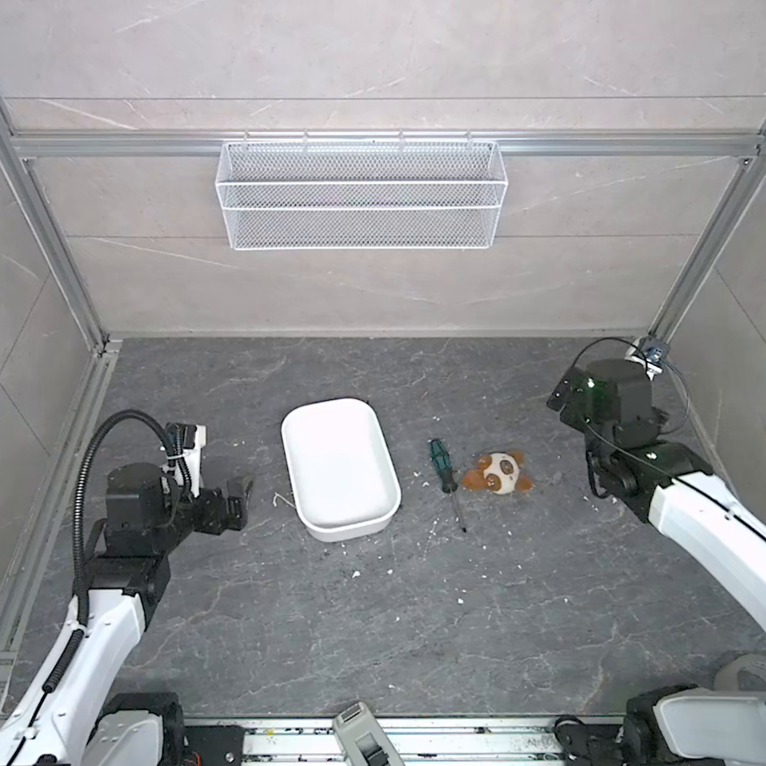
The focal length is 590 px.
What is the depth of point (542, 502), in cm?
98.3
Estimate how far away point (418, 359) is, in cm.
119.3
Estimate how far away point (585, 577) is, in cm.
90.9
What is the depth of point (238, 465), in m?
1.031
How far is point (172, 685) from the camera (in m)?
0.808
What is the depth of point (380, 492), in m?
0.994
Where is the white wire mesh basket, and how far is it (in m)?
(267, 200), 0.900 m
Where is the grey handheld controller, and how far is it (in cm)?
(370, 751), 71.8 cm
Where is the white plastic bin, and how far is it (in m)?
(345, 479), 1.013 m
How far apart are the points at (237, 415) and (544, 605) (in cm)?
61.0
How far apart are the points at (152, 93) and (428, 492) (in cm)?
75.8
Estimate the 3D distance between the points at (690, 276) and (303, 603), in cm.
93.2
